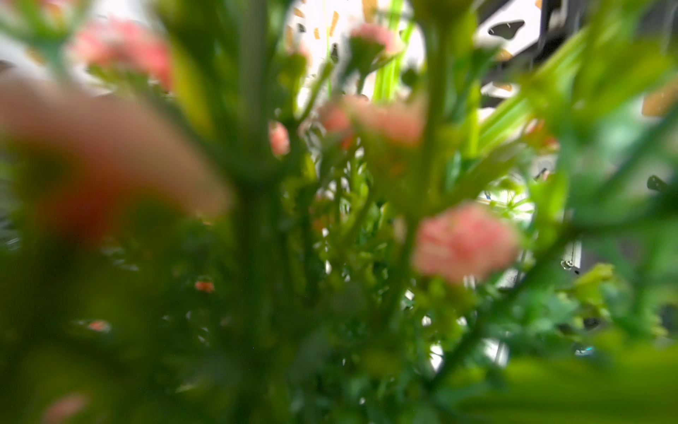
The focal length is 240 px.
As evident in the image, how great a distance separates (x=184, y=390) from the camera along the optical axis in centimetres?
4.6

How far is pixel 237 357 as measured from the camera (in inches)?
1.85

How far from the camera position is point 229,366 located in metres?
0.047

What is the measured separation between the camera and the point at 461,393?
0.223 ft

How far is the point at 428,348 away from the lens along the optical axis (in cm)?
5.6

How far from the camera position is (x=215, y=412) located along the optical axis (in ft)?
0.219

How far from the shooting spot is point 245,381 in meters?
0.047

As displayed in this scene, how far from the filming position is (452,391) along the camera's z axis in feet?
0.168
